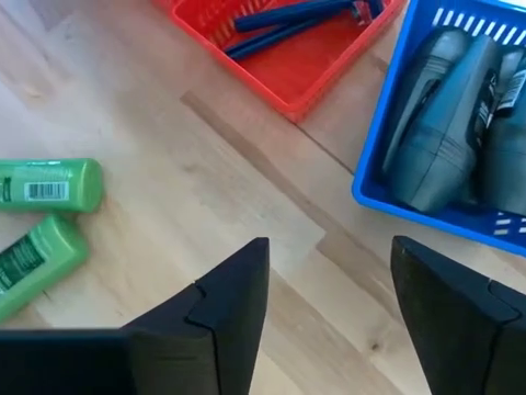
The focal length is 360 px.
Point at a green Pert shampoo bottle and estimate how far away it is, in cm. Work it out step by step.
Position in the image: (26, 184)
Edge pixels: (29, 160), (29, 210)
Apparent size = 210 - 160 = 50 px
Physical size ≈ 3.4 cm
Depth = focal length * physical size / apparent size = 360 * 3.4 / 50 = 24.5 cm
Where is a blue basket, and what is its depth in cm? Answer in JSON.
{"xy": [518, 235], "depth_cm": 21.4}
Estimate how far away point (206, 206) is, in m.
0.26
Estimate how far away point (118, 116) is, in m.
0.28
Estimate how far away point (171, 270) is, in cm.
25.1
